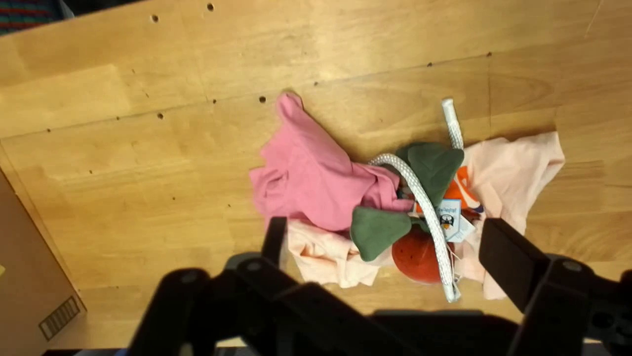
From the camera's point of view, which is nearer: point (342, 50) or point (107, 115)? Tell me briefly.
The nearer to the camera, of point (342, 50) and point (107, 115), is point (342, 50).
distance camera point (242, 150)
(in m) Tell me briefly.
Point (242, 150) is at a depth of 0.530 m.
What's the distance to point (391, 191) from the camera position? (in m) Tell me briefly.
In this image, the depth of point (391, 191) is roughly 0.443 m.
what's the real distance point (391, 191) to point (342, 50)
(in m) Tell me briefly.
Point (342, 50) lies at a distance from point (391, 191) of about 0.188 m.
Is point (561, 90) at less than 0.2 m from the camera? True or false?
false
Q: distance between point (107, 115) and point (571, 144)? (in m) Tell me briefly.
The real-world distance between point (107, 115) and point (571, 144) is approximately 0.640 m.
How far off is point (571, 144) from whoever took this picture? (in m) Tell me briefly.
Measured from the camera, point (571, 144) is 0.453 m away.
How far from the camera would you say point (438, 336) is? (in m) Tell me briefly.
The z-distance from the camera to point (438, 336) is 0.088 m.
